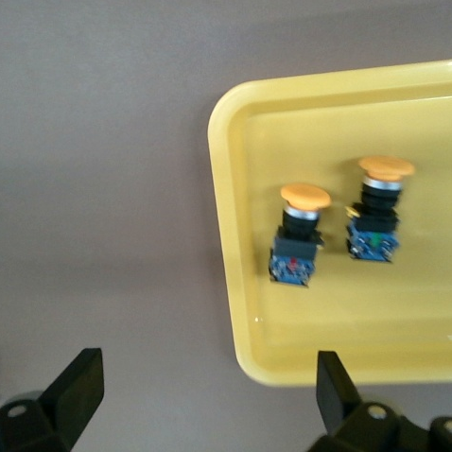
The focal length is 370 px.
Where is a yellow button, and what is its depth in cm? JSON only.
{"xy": [306, 197], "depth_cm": 27.5}
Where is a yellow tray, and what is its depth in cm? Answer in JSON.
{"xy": [449, 312], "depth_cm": 33.3}
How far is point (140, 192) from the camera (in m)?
0.32
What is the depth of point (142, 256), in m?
0.34
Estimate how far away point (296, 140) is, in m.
0.29
